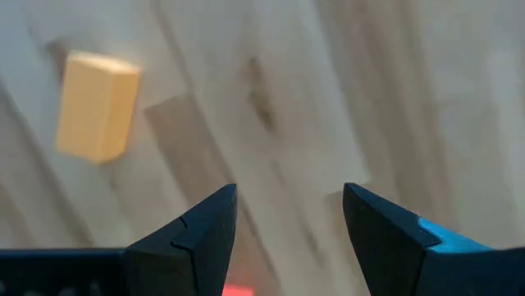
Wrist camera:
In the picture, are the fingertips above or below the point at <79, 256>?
above
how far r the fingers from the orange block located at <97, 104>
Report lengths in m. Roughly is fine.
0.12
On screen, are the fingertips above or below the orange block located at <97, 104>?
below
